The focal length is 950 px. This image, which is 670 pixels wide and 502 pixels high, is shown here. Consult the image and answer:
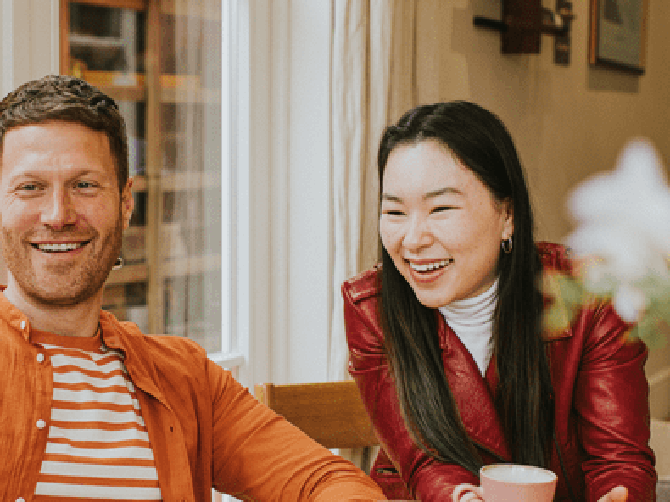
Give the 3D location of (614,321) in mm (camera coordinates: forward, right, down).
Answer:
(1535, 441, 112)

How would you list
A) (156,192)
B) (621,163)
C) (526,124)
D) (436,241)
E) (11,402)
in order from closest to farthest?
(621,163) → (11,402) → (436,241) → (156,192) → (526,124)

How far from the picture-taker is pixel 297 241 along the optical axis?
7.99 feet

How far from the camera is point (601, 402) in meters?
1.53

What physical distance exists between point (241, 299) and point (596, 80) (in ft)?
7.32

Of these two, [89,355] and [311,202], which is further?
[311,202]

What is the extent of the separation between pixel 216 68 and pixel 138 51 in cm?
25

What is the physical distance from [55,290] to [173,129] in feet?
3.10

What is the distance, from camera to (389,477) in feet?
5.39

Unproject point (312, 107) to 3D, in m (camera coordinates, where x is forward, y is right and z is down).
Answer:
(2.39, -0.06, -0.36)

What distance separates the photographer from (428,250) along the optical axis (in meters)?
1.55

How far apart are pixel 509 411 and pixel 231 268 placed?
3.33 ft

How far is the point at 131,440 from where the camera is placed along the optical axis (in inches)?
52.3

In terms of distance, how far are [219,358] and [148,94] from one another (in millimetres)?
659

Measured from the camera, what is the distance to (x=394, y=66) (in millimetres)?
2306

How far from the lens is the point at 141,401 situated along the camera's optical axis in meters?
1.37

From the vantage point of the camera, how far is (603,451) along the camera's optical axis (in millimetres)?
1499

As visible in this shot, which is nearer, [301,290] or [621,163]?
[621,163]

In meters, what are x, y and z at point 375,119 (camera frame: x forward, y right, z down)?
(2.27, 0.10, -0.31)

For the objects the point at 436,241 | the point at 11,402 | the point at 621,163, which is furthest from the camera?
the point at 436,241

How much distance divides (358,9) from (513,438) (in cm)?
114

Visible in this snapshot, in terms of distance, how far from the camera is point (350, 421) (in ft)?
6.05

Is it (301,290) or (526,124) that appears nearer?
(301,290)
